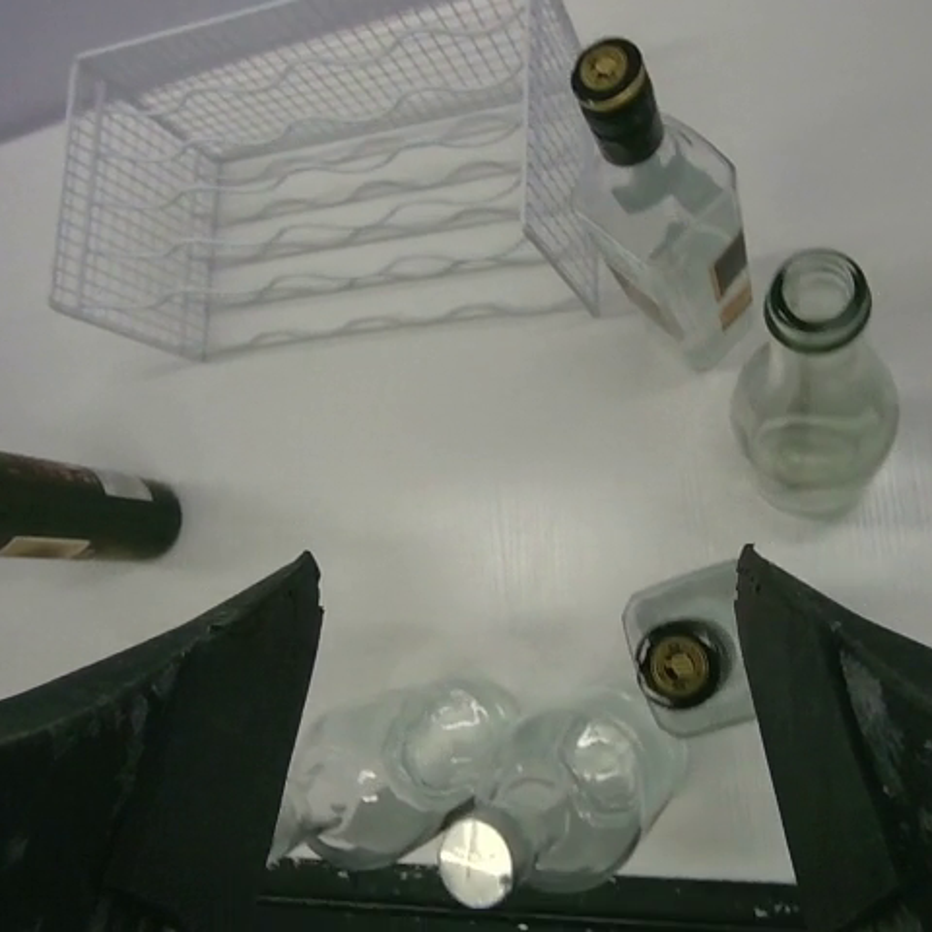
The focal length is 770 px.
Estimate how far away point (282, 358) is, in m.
0.66
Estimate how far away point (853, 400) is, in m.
0.30
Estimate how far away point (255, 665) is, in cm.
11.6
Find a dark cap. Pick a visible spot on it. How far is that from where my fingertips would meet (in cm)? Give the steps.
Where the fingertips would meet: pixel (525, 571), depth ≈ 14.9 cm
Dark cap: pixel (614, 92), depth ≈ 28.6 cm
Ahead = object depth - fingertip depth = 28.6 - 14.9 = 13.7 cm
Right of the fingertips ≈ 2.8 cm
Down from the fingertips ≈ -16.2 cm
Straight-line distance = √(ahead² + right² + down²) = √(13.7² + 2.8² + (-16.2)²) = 21.4 cm
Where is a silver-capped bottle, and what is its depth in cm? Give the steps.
Position in the image: (587, 771)
Opposite edges: (497, 761), (628, 856)
Span in pixels = √((628 - 497)² + (856 - 761)²) = 162 px
True span ≈ 8.0 cm
Distance = focal length · true span / span in pixels = 770 · 8.0 / 162 = 38.0 cm
